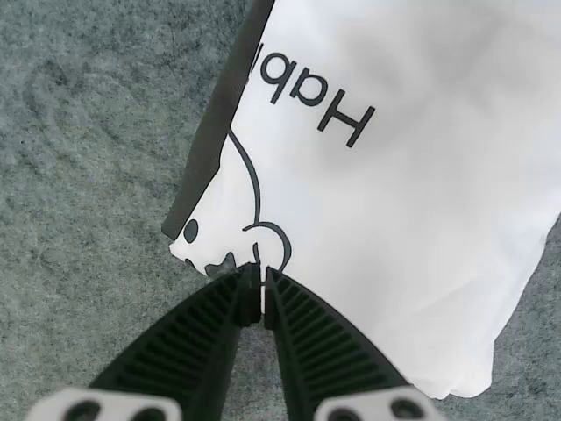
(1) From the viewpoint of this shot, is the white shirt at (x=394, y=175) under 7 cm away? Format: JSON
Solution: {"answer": false}
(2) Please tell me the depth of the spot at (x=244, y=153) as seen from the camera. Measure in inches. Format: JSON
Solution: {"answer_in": 6.6}
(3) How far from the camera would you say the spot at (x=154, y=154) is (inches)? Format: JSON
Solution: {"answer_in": 8.7}
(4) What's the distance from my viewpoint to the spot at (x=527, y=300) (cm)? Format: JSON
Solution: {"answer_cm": 25.5}
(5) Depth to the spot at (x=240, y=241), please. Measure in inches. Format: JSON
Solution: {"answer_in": 6.9}
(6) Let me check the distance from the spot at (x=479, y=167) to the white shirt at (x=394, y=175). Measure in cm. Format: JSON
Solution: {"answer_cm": 3.1}
